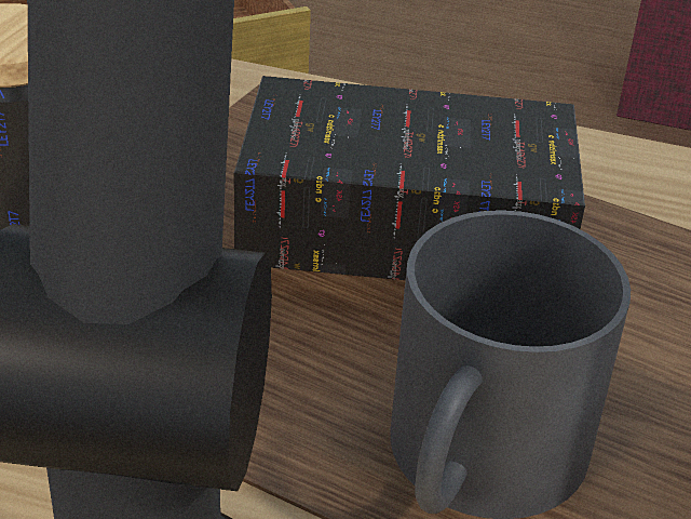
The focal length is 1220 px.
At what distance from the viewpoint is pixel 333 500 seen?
0.507 m

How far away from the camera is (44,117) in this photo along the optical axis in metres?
0.315

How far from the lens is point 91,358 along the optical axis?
32.6 cm

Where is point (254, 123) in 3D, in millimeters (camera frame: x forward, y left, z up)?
(625, 47, 69)

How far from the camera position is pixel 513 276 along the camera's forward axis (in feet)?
1.746

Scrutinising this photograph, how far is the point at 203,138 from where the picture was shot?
32.1 centimetres

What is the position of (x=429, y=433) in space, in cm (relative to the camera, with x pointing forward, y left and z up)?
(44.2, -3.0, -6.3)

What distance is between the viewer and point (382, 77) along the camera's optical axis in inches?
104.68

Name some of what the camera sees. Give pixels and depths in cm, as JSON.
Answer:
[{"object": "mug", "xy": [504, 387], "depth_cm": 45.8}, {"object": "box", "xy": [392, 170], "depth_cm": 59.8}]

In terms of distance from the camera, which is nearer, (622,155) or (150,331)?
(150,331)

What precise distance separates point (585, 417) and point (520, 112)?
0.216 m

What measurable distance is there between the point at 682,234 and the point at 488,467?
0.242 metres

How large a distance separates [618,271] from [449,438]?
4.04 inches

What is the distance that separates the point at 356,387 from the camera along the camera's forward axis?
22.05 inches

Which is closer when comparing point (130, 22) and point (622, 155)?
point (130, 22)

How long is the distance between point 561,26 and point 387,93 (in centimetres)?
233.5

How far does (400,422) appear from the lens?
51.2 cm
